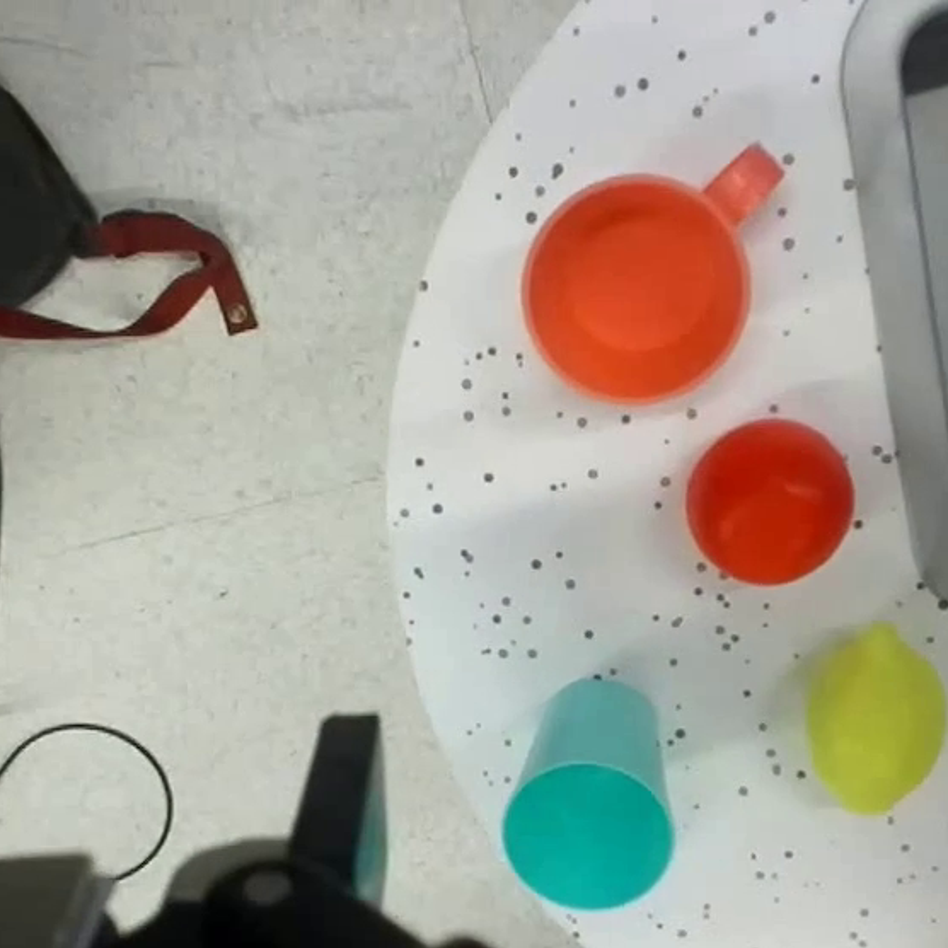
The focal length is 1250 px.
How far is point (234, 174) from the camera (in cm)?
89.6
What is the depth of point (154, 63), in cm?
87.9
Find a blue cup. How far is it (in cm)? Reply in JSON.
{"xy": [587, 829], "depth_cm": 34.1}
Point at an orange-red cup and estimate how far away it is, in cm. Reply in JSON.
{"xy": [640, 266], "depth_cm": 32.5}
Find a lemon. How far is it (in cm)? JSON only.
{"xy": [875, 718], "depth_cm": 36.1}
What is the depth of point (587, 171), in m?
0.353
